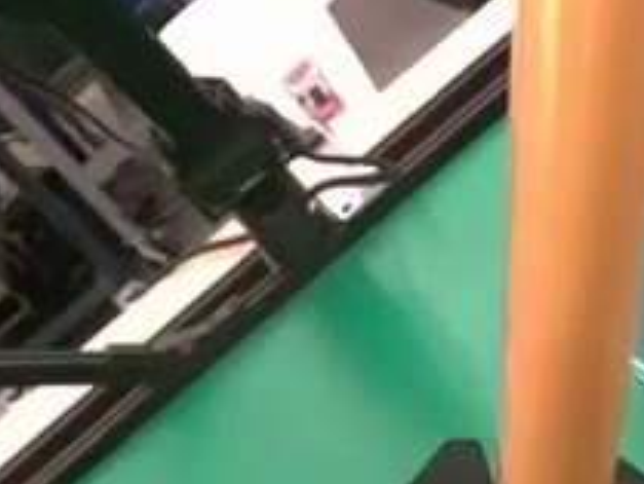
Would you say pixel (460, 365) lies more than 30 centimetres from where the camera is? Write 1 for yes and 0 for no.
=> 1
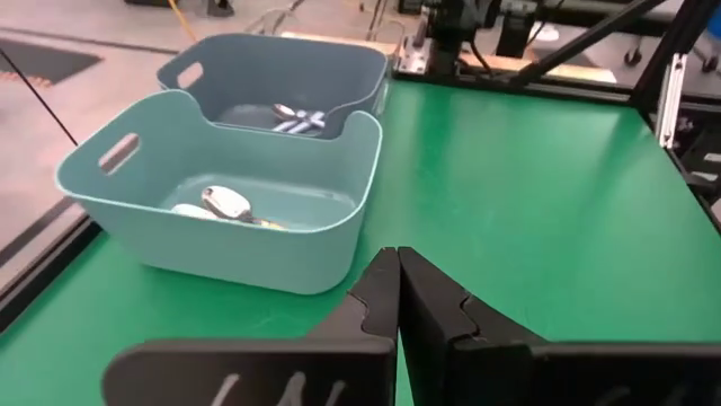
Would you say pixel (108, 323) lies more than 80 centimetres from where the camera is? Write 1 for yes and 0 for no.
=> 0
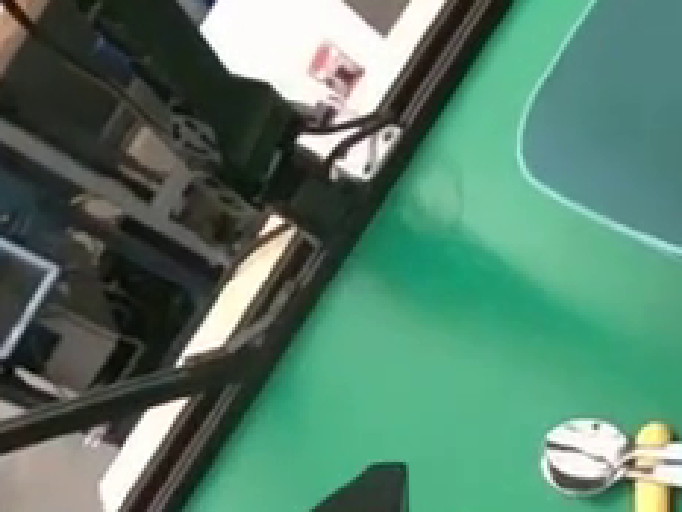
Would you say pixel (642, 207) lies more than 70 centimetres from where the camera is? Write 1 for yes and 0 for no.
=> 0
